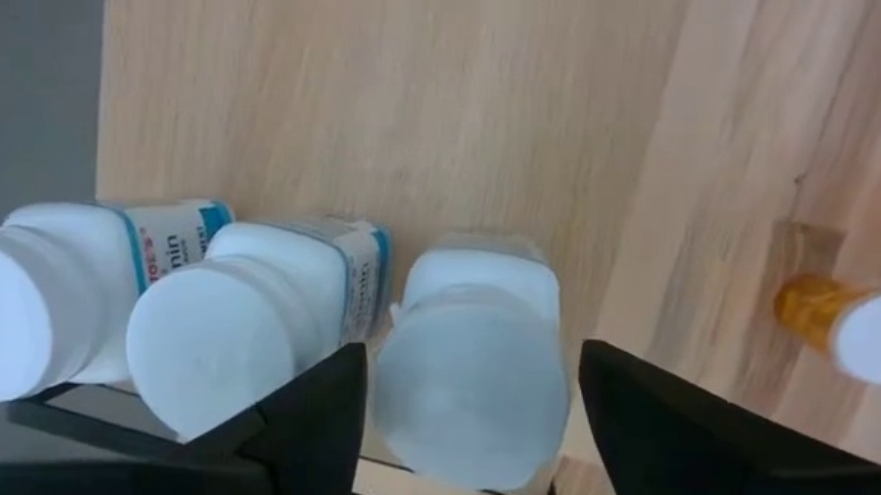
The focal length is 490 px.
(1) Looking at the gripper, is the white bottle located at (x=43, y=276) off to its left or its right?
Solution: left
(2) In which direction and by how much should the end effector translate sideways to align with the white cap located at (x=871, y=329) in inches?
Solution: 7.8 inches to the right
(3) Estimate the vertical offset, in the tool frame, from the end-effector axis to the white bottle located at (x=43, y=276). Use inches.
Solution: 0.7 inches up
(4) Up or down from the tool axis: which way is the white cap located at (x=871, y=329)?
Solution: down
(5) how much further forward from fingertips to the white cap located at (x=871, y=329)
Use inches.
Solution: 4.4 inches
